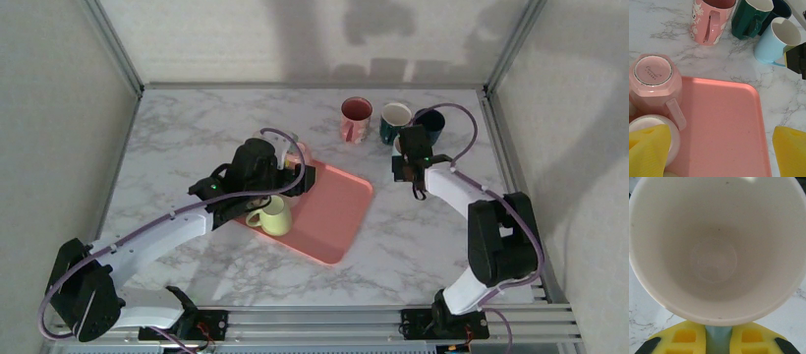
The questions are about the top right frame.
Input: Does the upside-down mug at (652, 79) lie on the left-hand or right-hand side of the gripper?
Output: left
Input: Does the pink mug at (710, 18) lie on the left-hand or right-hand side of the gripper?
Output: left
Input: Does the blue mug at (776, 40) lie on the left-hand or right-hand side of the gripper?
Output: right
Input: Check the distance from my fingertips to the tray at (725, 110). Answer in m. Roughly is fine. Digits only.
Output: 0.22
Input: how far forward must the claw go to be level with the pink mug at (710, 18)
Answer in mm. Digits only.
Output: 256
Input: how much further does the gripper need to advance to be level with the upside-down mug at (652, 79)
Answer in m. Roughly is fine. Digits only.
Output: 0.10
